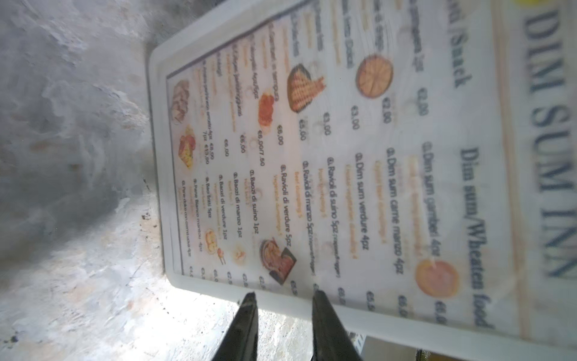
Give me the depth of point (392, 159). I need it in cm.

8.2cm

Quick check: how far is point (290, 89) from point (57, 306)? I need it in cm.

17.6cm

What distance separates point (358, 115) from point (392, 159)? I need it in cm.

2.2cm

depth from camera for point (358, 115)
I need it in cm.

8.7cm

For this image, determine the depth of point (73, 44). I need it in cm.

12.9cm

If I'm looking through this camera, how far away is point (57, 306)? I need it in cm.

11.8cm

How far from the camera would you say point (237, 225) is? I need it in cm.

12.3cm

